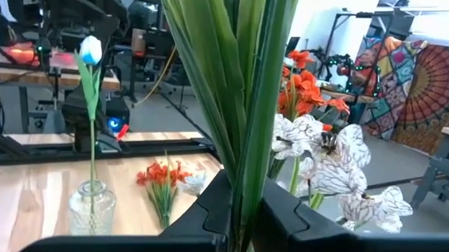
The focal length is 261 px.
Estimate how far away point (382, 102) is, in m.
4.505
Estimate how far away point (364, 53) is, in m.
4.138
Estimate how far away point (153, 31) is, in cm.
398.4
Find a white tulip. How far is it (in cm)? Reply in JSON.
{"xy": [90, 49], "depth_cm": 41.5}
